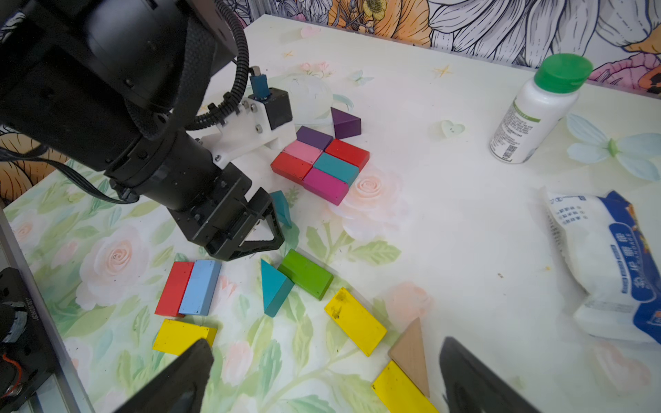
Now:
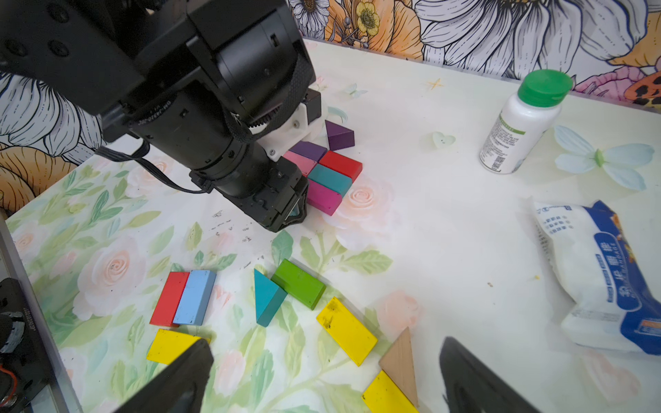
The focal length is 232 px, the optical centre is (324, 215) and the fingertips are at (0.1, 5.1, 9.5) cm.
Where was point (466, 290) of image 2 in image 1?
[476, 281]
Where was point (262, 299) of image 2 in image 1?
[270, 290]
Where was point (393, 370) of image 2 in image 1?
[403, 360]
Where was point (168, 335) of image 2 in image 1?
[174, 325]
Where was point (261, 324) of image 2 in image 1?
[269, 314]
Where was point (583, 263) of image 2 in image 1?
[597, 253]
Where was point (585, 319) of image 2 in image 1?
[598, 310]
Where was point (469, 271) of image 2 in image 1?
[479, 262]
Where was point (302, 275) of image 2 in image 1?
[309, 265]
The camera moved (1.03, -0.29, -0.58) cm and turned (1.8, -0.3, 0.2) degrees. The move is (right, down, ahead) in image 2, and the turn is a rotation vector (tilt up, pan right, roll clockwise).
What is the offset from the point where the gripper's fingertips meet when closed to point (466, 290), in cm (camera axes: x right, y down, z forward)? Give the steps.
In image 1: (476, 281)
Lens distortion: small
Corrected for the turn = (476, 281) rotated by (-1.8, 0.3, -0.2) degrees = (479, 289)
Disparity in x = 479 - 466 = 13 px
Pixels from centre = 479 - 324 = 155 px
Depth = (focal length · move right - pixels from centre · move ahead) / disparity = (232 · 1.03 - 155 · (-0.58)) / 13 = (238.96 - (-89.9)) / 13 = 328.86 / 13 = 25.3 cm
Right of the camera ≈ 15.5 cm
Down from the camera ≈ 7.6 cm
Offset = (right, down, depth) - fingertips = (15.5, 7.6, 25.3) - (0.1, 5.1, 9.5) = (15.4, 2.5, 15.8) cm
Between the fingers? no
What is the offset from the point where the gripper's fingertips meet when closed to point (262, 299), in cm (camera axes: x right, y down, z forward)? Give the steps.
In image 1: (270, 290)
Lens distortion: small
Corrected for the turn = (270, 290) rotated by (-1.8, 0.3, -0.2) degrees = (271, 298)
Disparity in x = 271 - 262 = 9 px, too small to triangulate
Estimated depth ≈ 24.7 cm
Right of the camera ≈ -6.6 cm
Down from the camera ≈ 8.4 cm
Offset = (right, down, depth) - fingertips = (-6.6, 8.4, 24.7) - (0.1, 5.1, 9.5) = (-6.7, 3.3, 15.2) cm
Between the fingers? no
